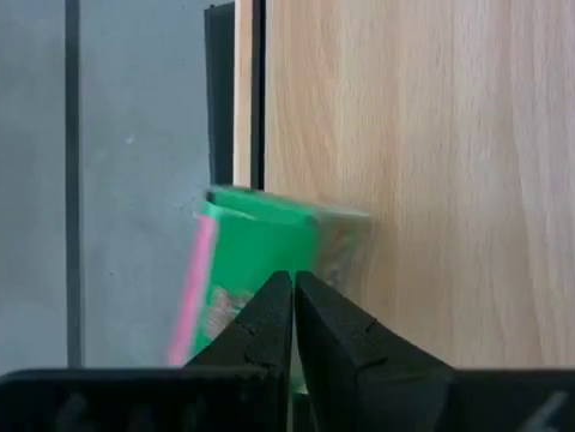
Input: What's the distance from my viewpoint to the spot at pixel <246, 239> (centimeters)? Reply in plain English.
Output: Relative to the camera, the spot at pixel <246, 239> sits at a depth of 11.6 centimeters.
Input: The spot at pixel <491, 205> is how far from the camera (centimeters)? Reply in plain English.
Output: In camera coordinates, the spot at pixel <491, 205> has a depth of 20.8 centimeters.
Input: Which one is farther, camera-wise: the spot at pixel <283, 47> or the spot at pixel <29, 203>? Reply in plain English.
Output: Between the spot at pixel <283, 47> and the spot at pixel <29, 203>, the one lying at greater depth is the spot at pixel <29, 203>.
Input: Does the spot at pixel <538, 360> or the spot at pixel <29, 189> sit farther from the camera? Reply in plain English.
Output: Of the spot at pixel <538, 360> and the spot at pixel <29, 189>, the camera is farther from the spot at pixel <29, 189>.
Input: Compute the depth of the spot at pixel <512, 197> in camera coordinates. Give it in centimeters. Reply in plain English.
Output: The camera is separated from the spot at pixel <512, 197> by 20.5 centimeters.
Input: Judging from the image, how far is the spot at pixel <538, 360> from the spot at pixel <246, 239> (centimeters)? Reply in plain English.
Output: As the crow flies, the spot at pixel <538, 360> to the spot at pixel <246, 239> is 17.4 centimeters.
